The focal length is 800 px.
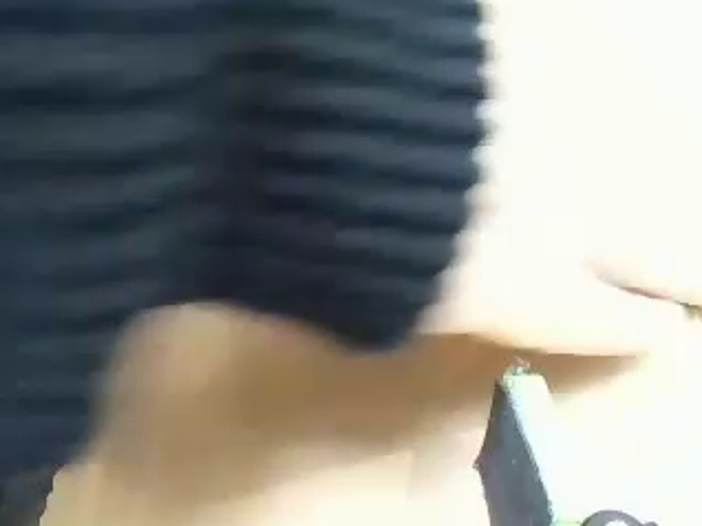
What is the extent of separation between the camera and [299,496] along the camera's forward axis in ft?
0.859

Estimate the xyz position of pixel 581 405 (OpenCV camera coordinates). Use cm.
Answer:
(8.4, 5.2, 28.2)

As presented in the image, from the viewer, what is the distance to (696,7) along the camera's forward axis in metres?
0.446

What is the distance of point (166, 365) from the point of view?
0.977ft

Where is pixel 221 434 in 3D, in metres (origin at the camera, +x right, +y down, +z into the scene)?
(-0.045, 0.061, 0.279)

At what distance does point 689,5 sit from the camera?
1.462 ft

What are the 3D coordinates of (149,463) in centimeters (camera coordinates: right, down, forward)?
(-6.9, 7.1, 27.1)

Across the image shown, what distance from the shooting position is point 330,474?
267mm

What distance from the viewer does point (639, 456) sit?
26.7 cm

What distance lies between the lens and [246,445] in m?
0.275

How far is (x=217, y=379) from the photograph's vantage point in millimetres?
293

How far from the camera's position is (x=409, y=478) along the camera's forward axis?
0.266 metres
